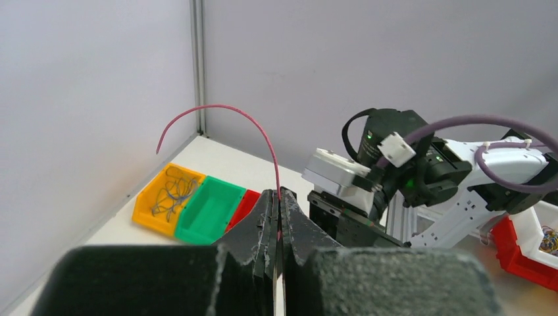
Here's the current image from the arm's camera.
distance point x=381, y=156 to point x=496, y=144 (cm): 20.2
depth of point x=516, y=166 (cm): 38.5
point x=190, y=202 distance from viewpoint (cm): 72.0
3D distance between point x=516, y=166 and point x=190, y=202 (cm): 65.3
